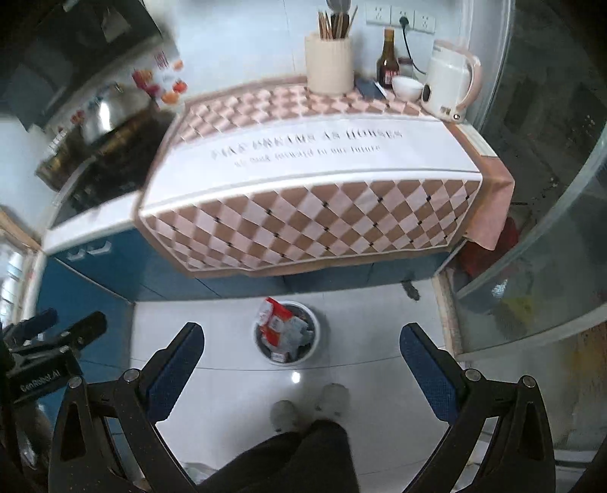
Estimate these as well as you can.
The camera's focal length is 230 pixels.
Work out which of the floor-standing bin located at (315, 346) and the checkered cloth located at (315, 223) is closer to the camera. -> checkered cloth
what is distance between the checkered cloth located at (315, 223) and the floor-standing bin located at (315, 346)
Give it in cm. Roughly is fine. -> 47
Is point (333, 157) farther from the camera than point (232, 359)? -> no
